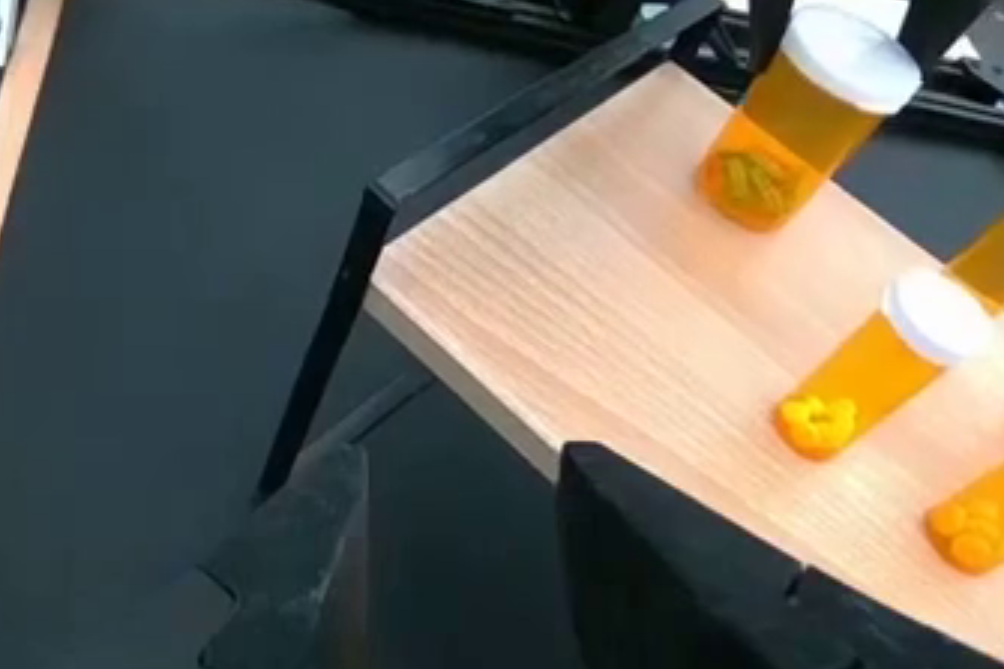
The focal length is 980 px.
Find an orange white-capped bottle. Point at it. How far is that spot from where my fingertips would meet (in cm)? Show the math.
Where the fingertips would meet: at (460, 480), depth: about 10.9 cm
Orange white-capped bottle: at (798, 115), depth: about 30.8 cm
Ahead = object depth - fingertip depth = 30.8 - 10.9 = 19.9 cm
Right of the fingertips: about 12.7 cm
Down from the fingertips: about -8.2 cm
Straight-line distance = sqrt(ahead^2 + right^2 + down^2) = sqrt(19.9^2 + 12.7^2 + (-8.2)^2) = 25.0 cm
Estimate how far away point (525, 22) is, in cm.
62.4
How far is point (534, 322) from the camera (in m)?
0.293
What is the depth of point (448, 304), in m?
0.288
